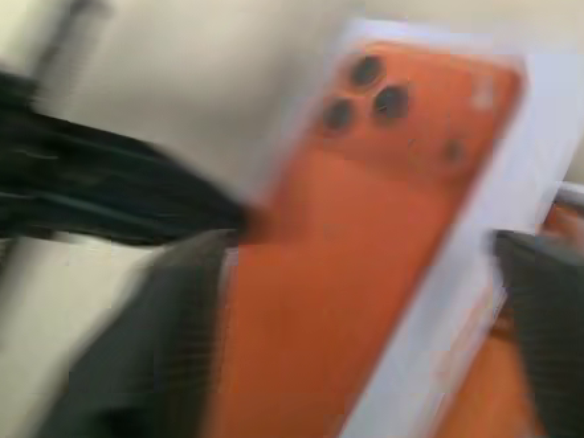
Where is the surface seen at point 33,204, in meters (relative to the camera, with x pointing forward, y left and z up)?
(0.145, 0.070, 0.004)

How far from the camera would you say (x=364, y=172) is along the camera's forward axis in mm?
159

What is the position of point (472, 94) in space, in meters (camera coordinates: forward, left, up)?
(0.149, -0.053, 0.036)

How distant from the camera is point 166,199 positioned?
150mm

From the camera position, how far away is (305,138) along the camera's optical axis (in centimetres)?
17.9

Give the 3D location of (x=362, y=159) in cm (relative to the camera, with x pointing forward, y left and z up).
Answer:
(16.2, -2.2, 1.9)

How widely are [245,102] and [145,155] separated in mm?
99

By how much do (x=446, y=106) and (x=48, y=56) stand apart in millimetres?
115

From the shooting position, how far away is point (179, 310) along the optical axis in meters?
0.074

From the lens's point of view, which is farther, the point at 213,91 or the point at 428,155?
the point at 213,91

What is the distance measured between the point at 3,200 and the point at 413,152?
114mm

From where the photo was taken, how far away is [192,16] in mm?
272

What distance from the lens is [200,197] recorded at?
151mm

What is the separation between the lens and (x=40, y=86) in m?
0.143

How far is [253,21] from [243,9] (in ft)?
0.036

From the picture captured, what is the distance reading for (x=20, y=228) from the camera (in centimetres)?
15.0

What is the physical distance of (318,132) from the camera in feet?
0.579

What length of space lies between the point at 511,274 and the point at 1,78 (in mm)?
135

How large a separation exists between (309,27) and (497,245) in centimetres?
17.1
